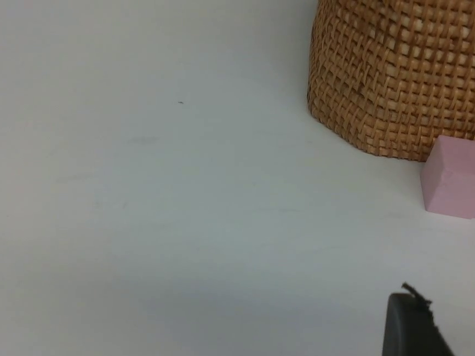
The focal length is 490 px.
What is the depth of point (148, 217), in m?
0.270
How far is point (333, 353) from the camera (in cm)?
22.3
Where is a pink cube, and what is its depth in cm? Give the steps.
Pixel: (460, 174)
Edge pixels: (455, 216), (468, 140)
Apparent span = √((468 − 455)² + (216 − 140)²) = 77 px
Physical span ≈ 4.7 cm
Distance from the camera = focal length × physical span ÷ apparent span = 490 × 4.7 ÷ 77 = 29.9 cm
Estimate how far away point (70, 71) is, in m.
0.368
